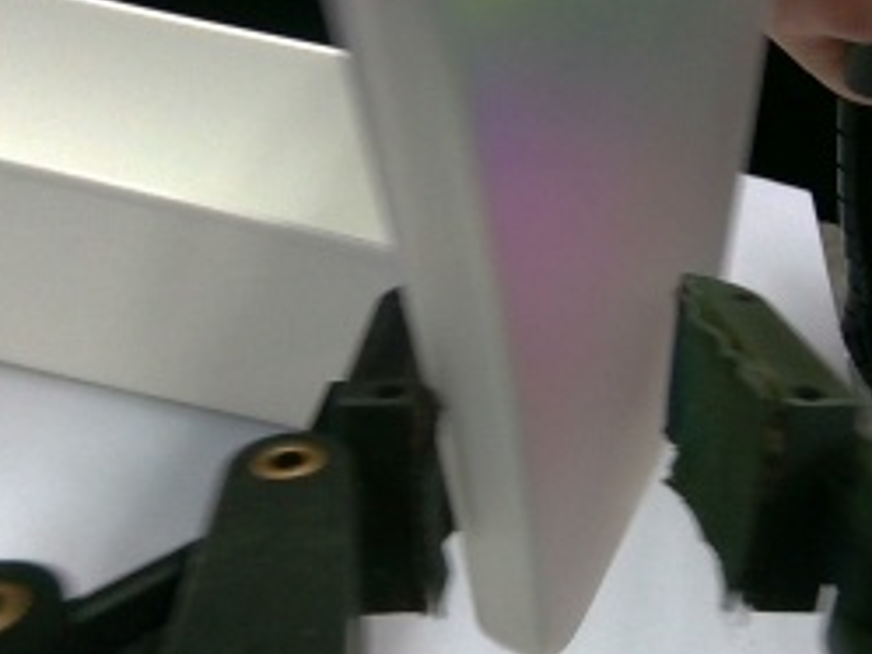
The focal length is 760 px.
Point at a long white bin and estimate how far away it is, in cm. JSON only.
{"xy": [64, 187], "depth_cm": 19.2}
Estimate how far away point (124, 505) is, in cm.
23.1
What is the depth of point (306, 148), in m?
0.28
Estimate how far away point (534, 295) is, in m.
0.09
